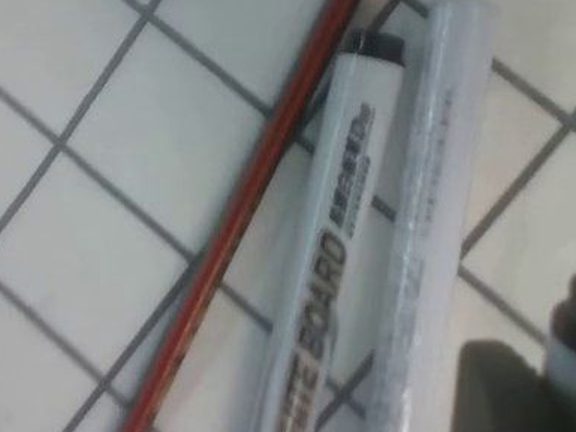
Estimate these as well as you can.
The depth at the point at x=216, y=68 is 0.236 meters.
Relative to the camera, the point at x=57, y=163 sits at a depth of 0.248 meters.
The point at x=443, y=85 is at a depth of 0.212 meters.
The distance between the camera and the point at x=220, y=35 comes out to 0.236 meters.
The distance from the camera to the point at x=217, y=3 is 0.236 meters.
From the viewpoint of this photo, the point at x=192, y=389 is 0.240 meters away.
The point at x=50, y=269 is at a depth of 0.249 meters.
